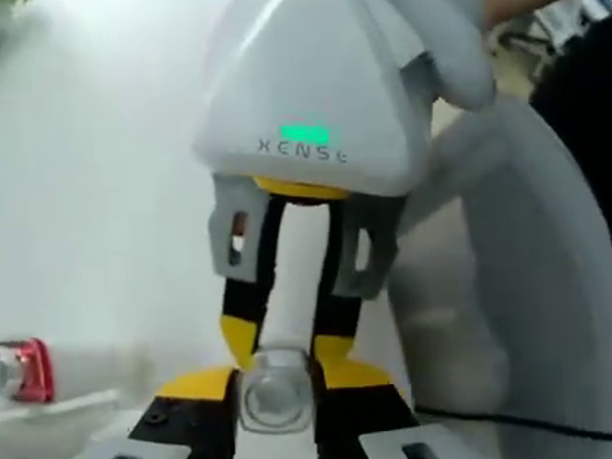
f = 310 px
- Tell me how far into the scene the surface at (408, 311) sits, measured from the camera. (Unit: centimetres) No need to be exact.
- The camera is 27 centimetres from the surface at (408, 311).
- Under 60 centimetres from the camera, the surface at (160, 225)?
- yes
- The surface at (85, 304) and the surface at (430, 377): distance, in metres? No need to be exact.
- Roughly 0.33 metres in a straight line.
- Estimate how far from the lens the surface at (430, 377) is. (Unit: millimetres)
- Somewhere near 254 millimetres.
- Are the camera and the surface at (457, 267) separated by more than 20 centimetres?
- yes
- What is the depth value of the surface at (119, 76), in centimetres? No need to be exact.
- Roughly 32 centimetres from the viewpoint.
